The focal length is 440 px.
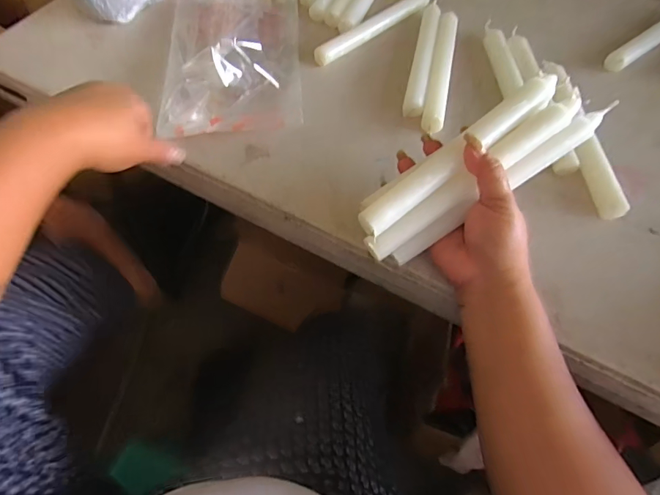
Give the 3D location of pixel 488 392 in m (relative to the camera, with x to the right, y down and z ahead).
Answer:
(0.117, 0.108, 0.347)

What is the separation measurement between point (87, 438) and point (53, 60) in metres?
0.81

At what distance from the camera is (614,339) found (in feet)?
1.25

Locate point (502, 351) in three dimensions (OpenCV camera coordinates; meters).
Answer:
(0.125, 0.076, 0.343)

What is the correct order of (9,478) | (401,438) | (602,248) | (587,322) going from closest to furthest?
1. (9,478)
2. (587,322)
3. (602,248)
4. (401,438)

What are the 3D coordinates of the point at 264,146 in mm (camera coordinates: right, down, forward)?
(-69, -105, 448)

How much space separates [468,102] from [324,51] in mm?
180

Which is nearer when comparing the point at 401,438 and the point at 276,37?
the point at 276,37

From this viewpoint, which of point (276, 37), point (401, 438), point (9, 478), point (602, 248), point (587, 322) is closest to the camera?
point (9, 478)

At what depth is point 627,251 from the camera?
42.5 cm

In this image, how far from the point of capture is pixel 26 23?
55.1cm

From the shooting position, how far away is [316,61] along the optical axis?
52.5cm

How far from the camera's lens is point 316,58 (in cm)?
52.7

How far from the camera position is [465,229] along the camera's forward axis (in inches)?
14.28

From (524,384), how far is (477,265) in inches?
3.56

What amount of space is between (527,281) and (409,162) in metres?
0.13

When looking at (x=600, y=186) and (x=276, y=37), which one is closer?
(x=600, y=186)

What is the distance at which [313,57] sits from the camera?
20.78 inches

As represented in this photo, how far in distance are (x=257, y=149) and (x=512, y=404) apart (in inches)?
12.51

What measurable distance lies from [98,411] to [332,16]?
0.95 meters

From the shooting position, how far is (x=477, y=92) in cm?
50.7

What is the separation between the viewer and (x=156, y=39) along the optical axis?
0.53 m

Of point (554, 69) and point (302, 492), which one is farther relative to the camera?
point (554, 69)
